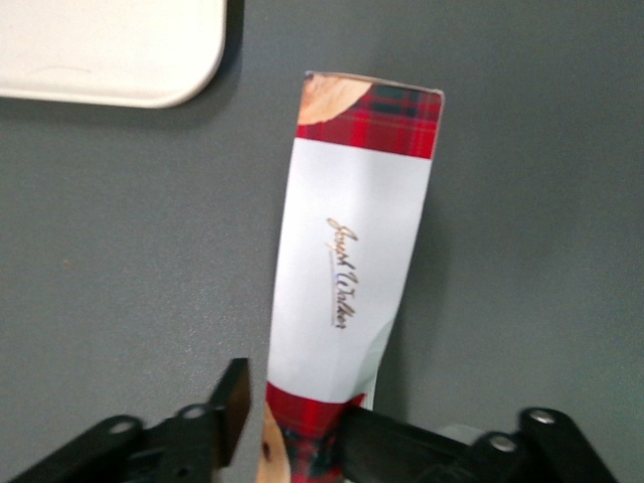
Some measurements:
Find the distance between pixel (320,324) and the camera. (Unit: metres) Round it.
approx. 0.11 m
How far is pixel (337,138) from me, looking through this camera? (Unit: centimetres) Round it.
approx. 11 cm
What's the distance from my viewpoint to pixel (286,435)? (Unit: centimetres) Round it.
approx. 12 cm
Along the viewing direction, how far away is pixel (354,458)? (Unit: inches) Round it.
approx. 3 in
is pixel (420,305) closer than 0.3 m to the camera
yes
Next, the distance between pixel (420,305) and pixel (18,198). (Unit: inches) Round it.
approx. 8 in
